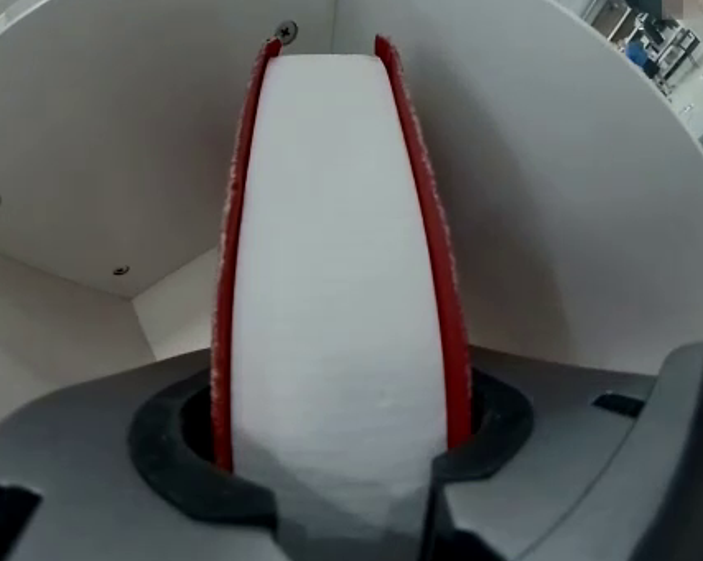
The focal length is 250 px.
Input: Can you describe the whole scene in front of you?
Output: A thick item with a white middle and red sides rises from between the dark grey and black parts of my gripper. Behind it are pale, plain walls with a few screws in them. A bit of a cluttered room shows in the top right corner.
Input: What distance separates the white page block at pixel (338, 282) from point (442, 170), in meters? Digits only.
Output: 0.100
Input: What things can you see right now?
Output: I can see a thick white item with red sides, pale walls with screws, grey and black gripper parts, and a bit of a cluttered room.
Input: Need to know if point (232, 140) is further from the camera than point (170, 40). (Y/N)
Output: Y
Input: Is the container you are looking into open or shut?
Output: Open
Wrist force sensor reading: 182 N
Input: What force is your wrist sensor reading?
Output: It reads 182 N.
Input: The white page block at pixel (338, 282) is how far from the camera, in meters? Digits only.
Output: 0.060
